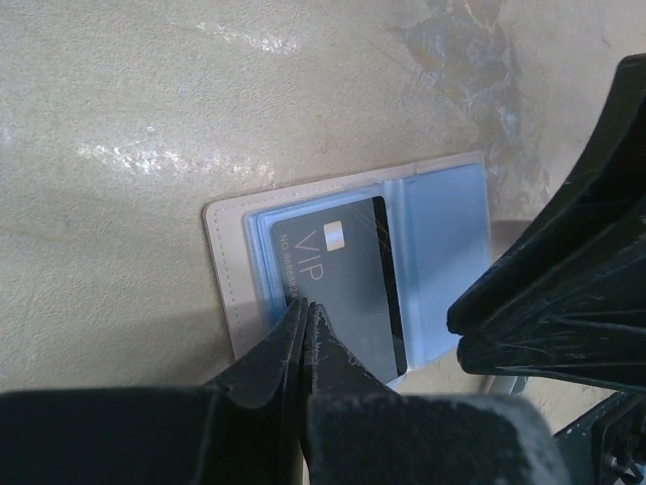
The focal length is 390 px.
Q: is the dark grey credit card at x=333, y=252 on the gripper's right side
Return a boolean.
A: True
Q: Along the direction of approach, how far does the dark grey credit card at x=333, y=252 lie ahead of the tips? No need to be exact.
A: 1 in.
